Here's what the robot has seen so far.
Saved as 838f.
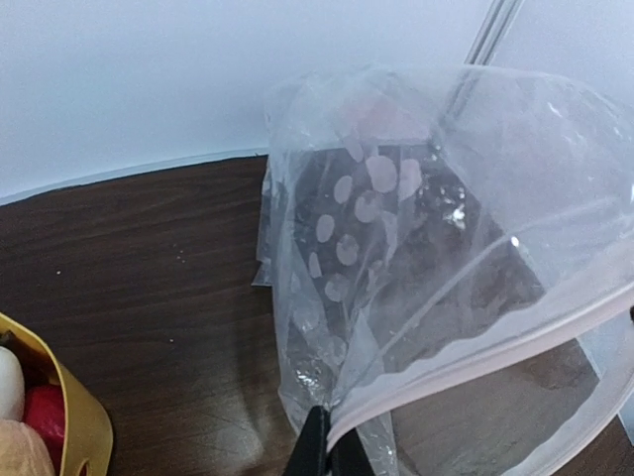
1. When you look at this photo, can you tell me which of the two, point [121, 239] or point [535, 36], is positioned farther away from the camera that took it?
point [535, 36]
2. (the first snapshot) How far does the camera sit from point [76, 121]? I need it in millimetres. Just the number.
313
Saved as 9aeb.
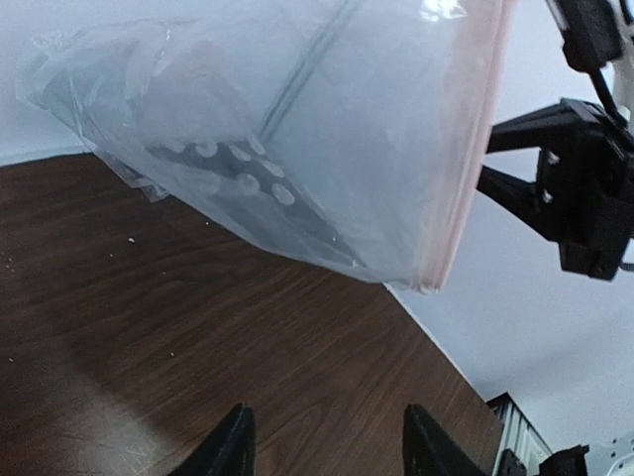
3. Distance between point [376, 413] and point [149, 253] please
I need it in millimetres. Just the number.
315
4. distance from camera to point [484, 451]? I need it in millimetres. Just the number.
404
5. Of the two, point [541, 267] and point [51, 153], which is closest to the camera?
point [51, 153]
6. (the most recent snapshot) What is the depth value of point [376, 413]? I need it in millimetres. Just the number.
357
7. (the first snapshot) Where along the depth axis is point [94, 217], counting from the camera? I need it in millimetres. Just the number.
328
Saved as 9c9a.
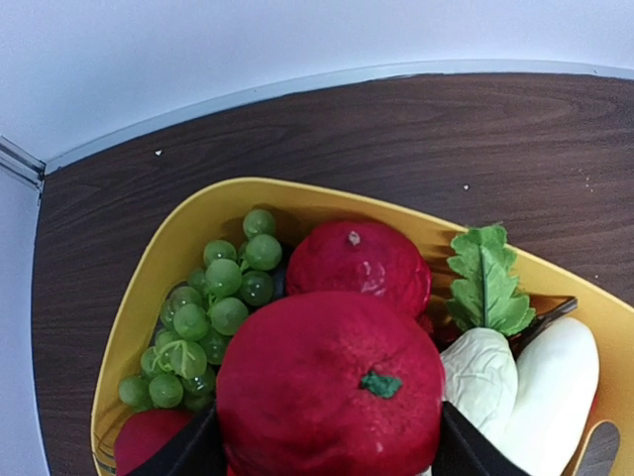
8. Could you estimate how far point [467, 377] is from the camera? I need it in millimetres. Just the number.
121
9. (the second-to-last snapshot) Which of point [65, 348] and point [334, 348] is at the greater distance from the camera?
point [334, 348]
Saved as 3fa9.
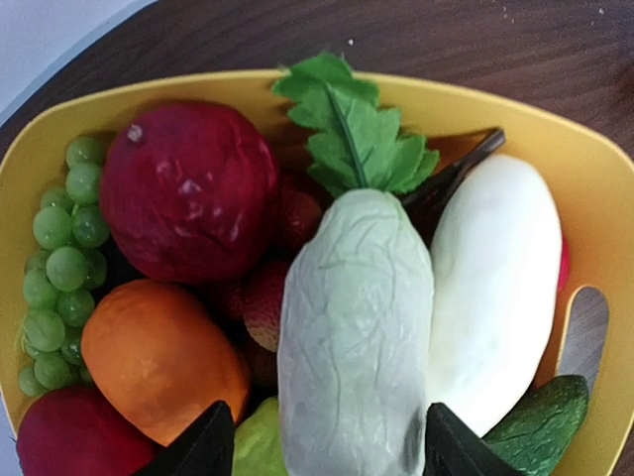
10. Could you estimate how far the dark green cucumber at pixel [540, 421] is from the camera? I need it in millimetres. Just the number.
114
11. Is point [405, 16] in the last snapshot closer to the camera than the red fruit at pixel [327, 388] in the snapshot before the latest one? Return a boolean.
False
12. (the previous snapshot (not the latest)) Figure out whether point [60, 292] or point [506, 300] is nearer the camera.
point [506, 300]
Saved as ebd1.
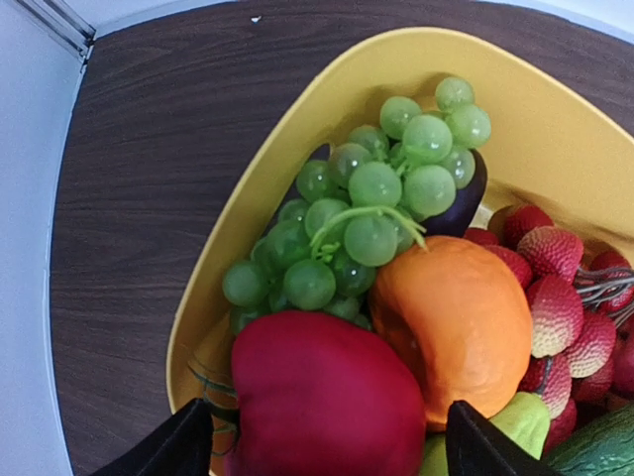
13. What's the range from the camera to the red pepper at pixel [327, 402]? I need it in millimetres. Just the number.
78
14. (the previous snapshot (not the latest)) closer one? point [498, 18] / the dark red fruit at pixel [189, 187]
dark red fruit at pixel [189, 187]
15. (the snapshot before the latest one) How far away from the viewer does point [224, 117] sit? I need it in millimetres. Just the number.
101
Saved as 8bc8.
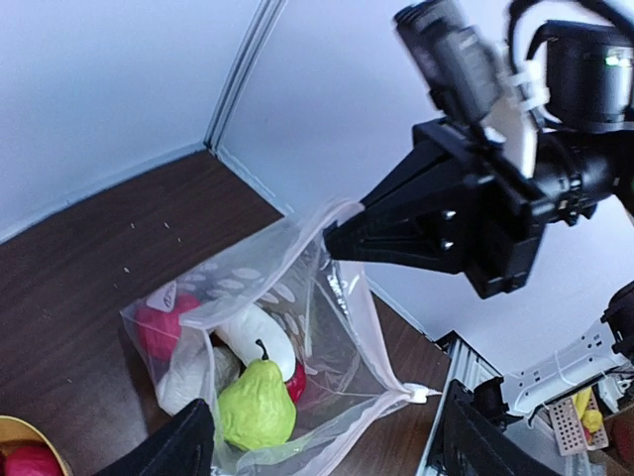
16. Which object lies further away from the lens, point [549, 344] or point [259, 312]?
point [549, 344]
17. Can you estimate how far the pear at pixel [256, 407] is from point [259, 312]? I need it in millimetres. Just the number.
92
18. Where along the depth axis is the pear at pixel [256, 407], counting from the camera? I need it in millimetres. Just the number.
242
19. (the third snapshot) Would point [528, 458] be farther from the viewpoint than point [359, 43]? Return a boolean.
False
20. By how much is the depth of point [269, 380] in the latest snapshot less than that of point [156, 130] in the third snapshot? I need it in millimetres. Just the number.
71
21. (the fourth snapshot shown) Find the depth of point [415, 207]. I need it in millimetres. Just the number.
130
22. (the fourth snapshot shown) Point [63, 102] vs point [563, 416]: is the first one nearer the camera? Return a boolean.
False
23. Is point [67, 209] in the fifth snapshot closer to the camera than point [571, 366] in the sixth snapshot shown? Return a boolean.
True
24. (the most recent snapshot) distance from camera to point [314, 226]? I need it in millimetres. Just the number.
166
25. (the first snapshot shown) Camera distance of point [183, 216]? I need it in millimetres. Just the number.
360
